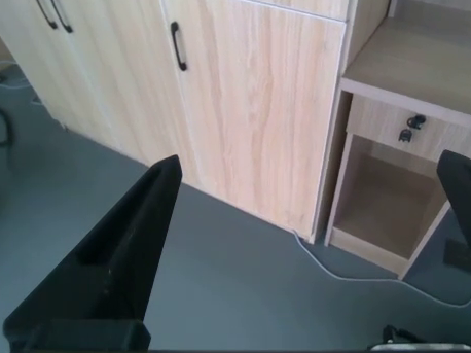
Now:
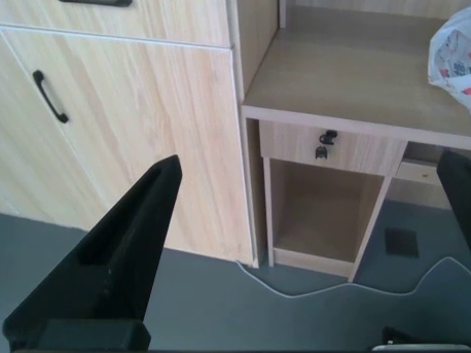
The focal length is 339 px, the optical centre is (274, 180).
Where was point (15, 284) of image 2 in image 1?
[107, 206]
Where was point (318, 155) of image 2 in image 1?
[401, 138]
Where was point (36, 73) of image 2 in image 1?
[173, 24]
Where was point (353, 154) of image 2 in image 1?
[436, 143]
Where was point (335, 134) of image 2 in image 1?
[424, 120]
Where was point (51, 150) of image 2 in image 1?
[164, 95]
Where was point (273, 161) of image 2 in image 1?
[355, 137]
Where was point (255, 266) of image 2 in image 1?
[311, 241]
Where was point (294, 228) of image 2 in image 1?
[356, 214]
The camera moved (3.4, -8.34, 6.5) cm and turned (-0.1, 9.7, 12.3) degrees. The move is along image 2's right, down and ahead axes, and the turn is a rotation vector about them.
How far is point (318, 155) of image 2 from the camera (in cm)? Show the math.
In image 1: (401, 138)
Lens distortion: small
With the camera's turn undone = (401, 138) rotated by (0.1, -9.7, -12.3) degrees = (328, 120)
Parallax in y = 120 − 155 = -35 px
Pixels from centre = 120 − 180 = -60 px
Depth = (focal length × move down − pixels from centre × move ahead) ÷ parallax = (339 × (-8.34) − (-60) × 6.5) ÷ (-35) = (-2827.26 − (-390)) ÷ (-35) = -2437.26 ÷ (-35) = 69.6 cm
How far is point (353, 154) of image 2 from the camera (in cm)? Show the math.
In image 1: (436, 143)
Lens distortion: small
With the camera's turn undone = (436, 143) rotated by (0.1, -9.7, -12.3) degrees = (360, 119)
Parallax in y = 119 − 154 = -35 px
Pixels from centre = 119 − 180 = -61 px
Depth = (focal length × move down − pixels from centre × move ahead) ÷ parallax = (339 × (-8.34) − (-61) × 6.5) ÷ (-35) = (-2827.26 − (-396.5)) ÷ (-35) = -2430.76 ÷ (-35) = 69.5 cm
